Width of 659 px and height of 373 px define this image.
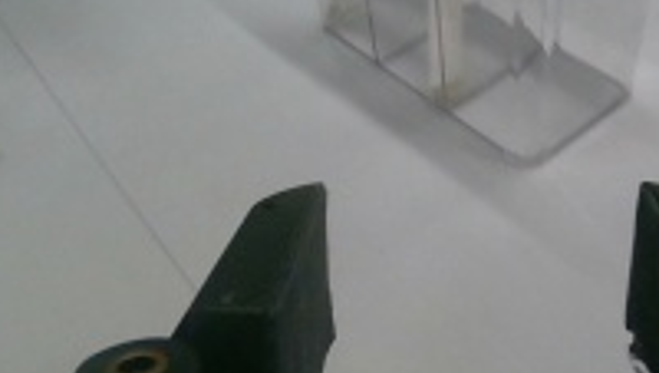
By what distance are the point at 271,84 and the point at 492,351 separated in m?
0.150

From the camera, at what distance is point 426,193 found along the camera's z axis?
0.240 m

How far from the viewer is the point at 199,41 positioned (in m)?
0.327

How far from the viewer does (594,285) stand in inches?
8.03

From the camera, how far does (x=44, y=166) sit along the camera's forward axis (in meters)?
0.284

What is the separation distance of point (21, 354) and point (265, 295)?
0.175 metres

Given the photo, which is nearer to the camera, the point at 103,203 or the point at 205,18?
the point at 103,203

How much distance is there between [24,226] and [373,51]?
5.61 inches

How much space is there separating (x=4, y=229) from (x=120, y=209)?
0.133 ft

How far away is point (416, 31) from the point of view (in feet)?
0.820

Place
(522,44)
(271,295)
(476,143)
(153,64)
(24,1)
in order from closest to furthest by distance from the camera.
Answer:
(271,295), (522,44), (476,143), (153,64), (24,1)

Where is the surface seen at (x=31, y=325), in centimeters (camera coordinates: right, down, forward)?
(-9.1, 4.3, 23.2)

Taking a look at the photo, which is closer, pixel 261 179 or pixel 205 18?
pixel 261 179

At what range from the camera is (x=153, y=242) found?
24.7 centimetres

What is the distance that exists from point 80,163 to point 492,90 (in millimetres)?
156

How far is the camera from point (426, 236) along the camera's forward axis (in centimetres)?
22.7

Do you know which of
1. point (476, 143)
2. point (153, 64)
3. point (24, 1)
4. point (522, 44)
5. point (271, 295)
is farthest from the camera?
point (24, 1)

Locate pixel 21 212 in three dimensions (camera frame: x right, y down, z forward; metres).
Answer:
(-0.108, 0.010, 0.268)

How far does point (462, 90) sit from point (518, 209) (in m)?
0.047

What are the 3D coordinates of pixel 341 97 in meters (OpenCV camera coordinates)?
(0.005, -0.035, 0.282)

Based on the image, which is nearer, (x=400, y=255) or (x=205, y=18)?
(x=400, y=255)

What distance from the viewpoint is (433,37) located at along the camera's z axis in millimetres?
243

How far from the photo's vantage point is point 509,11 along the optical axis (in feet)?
0.664
